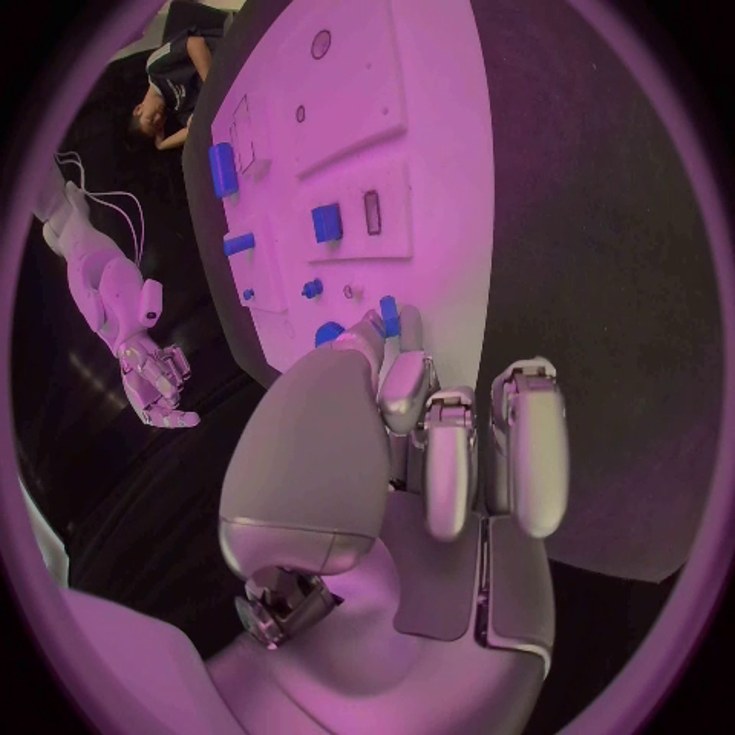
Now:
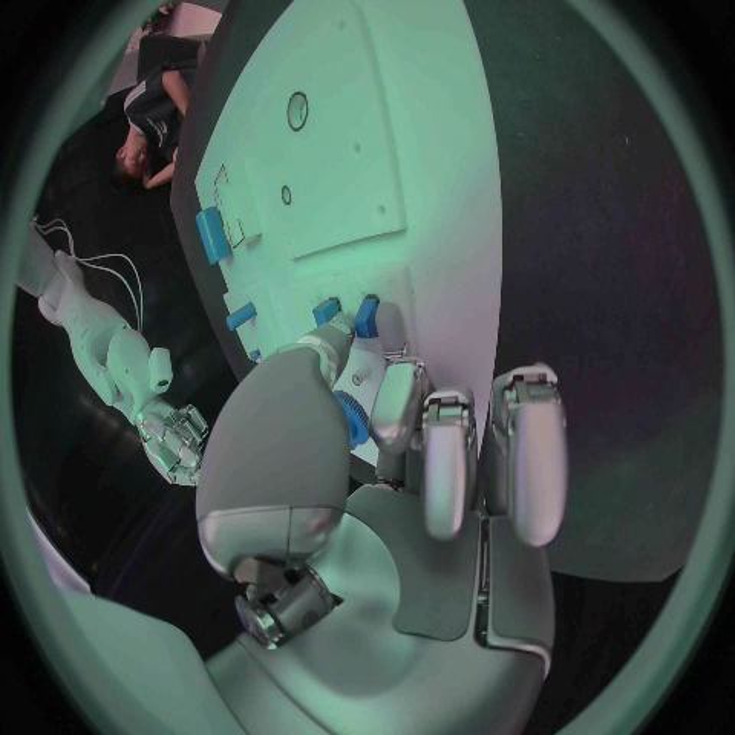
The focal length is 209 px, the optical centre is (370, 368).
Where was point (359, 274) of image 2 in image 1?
[360, 173]
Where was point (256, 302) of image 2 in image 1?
[256, 233]
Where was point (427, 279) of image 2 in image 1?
[425, 172]
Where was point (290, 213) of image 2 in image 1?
[302, 130]
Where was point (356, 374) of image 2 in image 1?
[348, 288]
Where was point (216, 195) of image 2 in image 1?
[233, 127]
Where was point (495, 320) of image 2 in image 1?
[491, 208]
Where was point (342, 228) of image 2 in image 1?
[348, 133]
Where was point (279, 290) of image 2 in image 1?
[280, 215]
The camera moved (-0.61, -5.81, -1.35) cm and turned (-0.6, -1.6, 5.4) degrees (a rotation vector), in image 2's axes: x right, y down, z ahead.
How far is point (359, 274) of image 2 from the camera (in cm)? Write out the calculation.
In image 1: (360, 173)
Lens distortion: too large to triangulate
Estimated depth ≈ 13.2 cm
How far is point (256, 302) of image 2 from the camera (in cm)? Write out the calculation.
In image 1: (256, 233)
Lens distortion: too large to triangulate
Estimated depth ≈ 23.5 cm
